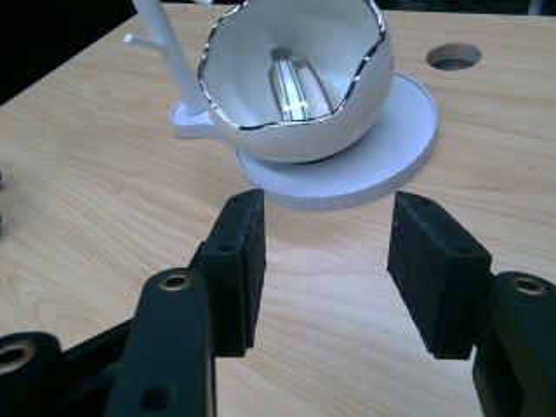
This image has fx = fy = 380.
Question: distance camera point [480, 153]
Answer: Somewhere near 269mm.

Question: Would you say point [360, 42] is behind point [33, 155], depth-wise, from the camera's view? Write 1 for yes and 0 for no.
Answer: 0

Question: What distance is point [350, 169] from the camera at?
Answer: I'd say 274mm.

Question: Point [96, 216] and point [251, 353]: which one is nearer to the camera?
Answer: Point [251, 353] sits closer.

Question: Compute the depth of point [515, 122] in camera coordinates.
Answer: 280mm.

